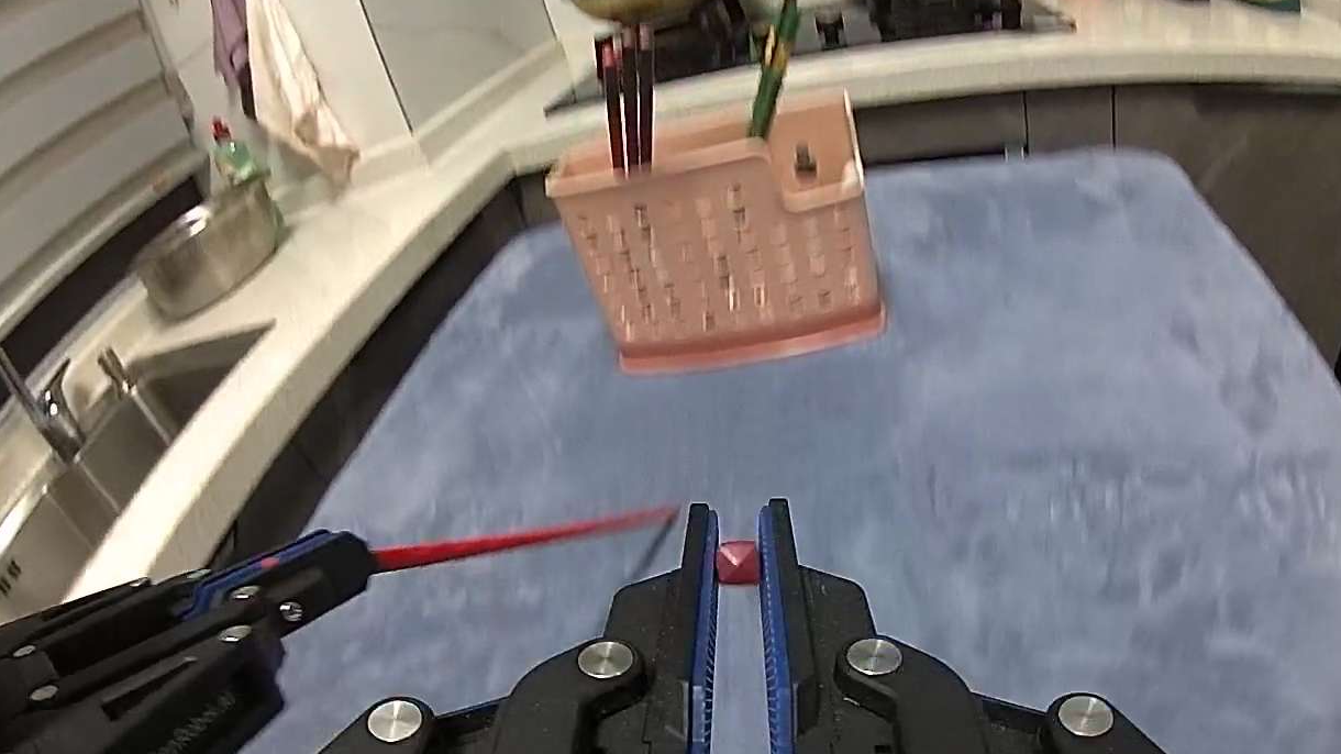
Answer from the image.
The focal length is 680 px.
Would the pink utensil basket at pixel (733,252) make it through a 0.42 m-wide passage? Write 1 for yes and 0 for no. -> 1
Do you think the blue cloth at pixel (1094,465) or the pink utensil basket at pixel (733,252) is closer to the camera? Tell me briefly. -> The blue cloth is the nearer one.
